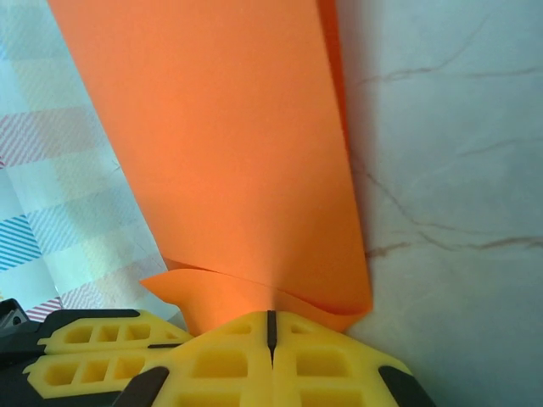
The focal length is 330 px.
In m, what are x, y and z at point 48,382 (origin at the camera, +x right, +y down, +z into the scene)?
(-0.078, 0.064, 0.118)

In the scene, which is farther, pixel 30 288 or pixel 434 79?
pixel 30 288

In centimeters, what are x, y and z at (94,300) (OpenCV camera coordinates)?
(-17.1, 9.5, 32.7)

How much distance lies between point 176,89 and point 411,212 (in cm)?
5.8

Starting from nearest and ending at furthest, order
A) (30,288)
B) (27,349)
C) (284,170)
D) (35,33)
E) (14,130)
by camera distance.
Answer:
(284,170) < (27,349) < (35,33) < (14,130) < (30,288)

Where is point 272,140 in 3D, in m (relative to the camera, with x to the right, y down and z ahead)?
(0.001, -0.013, 0.065)

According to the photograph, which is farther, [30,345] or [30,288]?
[30,288]

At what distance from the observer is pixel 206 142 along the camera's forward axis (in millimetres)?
79

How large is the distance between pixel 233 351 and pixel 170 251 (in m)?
0.07

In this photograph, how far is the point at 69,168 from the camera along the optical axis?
218mm

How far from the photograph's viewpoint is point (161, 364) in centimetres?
6.4

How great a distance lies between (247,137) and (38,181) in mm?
348

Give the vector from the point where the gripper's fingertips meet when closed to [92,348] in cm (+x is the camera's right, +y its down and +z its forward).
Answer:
(-7.2, 2.3, 4.1)

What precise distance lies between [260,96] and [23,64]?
234 mm

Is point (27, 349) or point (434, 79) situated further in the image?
point (27, 349)

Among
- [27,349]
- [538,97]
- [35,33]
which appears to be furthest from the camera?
[35,33]

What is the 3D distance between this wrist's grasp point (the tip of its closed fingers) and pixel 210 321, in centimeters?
4.3

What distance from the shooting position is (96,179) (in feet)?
0.60

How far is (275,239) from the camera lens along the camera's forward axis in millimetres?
77

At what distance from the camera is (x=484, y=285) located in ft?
0.17

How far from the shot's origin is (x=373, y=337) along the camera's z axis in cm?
7.1

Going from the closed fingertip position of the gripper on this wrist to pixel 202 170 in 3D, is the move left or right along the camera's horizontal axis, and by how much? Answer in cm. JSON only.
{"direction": "left", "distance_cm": 1.8}

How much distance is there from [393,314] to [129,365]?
0.11 meters

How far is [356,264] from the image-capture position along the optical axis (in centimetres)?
6.5

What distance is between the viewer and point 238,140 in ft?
0.23

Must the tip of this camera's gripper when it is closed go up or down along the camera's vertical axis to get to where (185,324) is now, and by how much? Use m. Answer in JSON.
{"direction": "down", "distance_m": 0.020}

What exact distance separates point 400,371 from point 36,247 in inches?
28.34
